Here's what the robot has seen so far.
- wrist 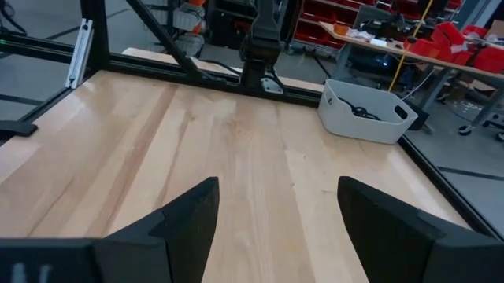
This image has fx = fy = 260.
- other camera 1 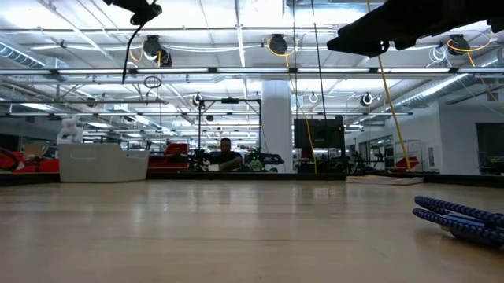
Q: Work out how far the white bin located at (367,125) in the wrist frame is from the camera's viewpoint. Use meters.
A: Around 0.54 m
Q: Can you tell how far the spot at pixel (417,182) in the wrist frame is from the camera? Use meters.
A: Around 0.48 m
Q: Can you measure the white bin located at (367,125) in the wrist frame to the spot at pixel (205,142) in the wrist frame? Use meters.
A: Around 0.35 m
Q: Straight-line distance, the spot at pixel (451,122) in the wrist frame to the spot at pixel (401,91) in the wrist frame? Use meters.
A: Around 0.71 m
